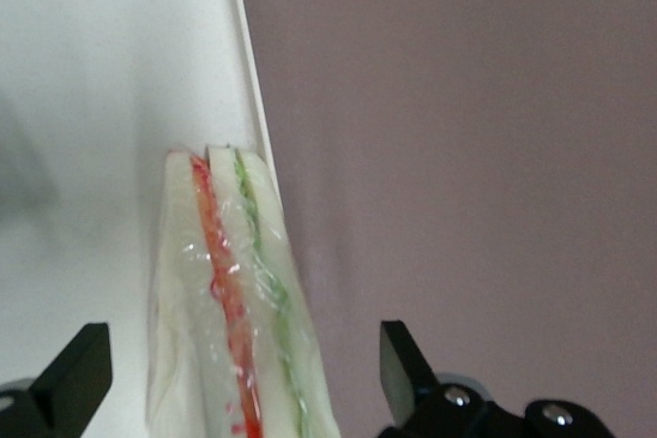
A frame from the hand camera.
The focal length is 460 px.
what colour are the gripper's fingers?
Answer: black
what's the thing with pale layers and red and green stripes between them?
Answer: a packaged sandwich
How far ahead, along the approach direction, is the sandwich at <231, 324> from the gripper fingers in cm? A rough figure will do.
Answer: The sandwich at <231, 324> is 4 cm ahead.
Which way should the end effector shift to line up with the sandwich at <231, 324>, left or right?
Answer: My answer: left.
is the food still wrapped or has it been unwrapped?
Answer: it's still wrapped in clear plastic.
